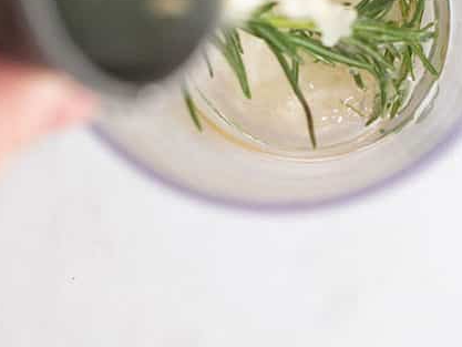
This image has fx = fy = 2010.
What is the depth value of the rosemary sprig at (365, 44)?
38.3 cm.
